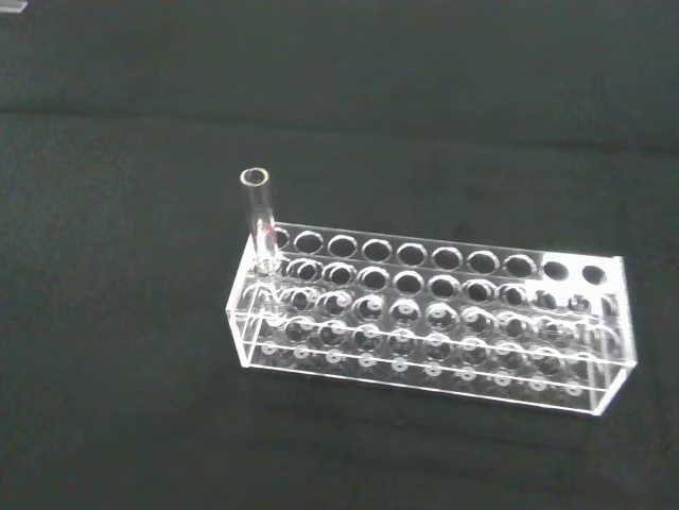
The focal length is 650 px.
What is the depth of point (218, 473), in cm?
42.1
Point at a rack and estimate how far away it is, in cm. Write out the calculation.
Location: (425, 319)
Edges: (238, 265), (631, 320)
Span in the image = √((631 − 238)² + (320 − 265)²) = 397 px
True span ≈ 25.1 cm
Depth = focal length × true span ÷ span in the image = 650 × 25.1 ÷ 397 = 41.1 cm
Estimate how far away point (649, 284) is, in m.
0.507
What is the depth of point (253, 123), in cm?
63.3
